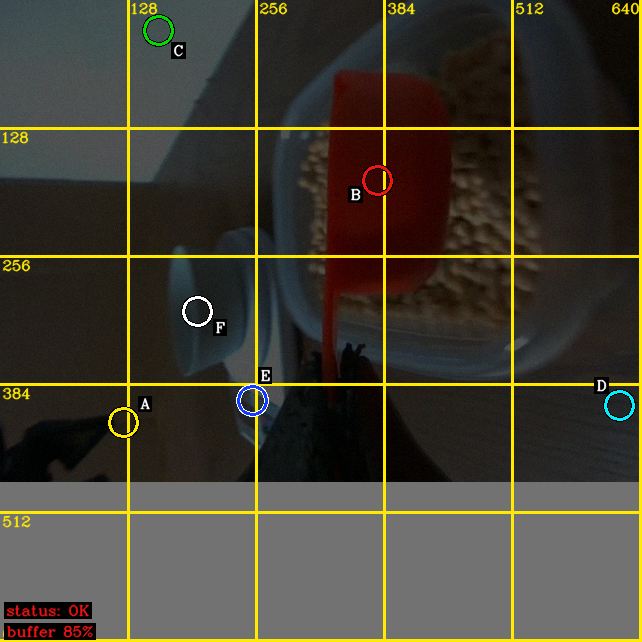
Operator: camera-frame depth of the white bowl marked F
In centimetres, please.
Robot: approximately 35.3 centimeters
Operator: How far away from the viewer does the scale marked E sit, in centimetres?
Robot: approximately 43.3 centimeters
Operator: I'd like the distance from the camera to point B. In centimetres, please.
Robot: approximately 9.5 centimeters
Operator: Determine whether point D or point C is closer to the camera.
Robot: point D
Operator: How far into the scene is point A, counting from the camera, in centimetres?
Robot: approximately 107.0 centimeters
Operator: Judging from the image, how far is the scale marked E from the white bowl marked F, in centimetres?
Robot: approximately 13.3 centimeters
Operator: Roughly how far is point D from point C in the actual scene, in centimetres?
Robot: approximately 54.3 centimeters
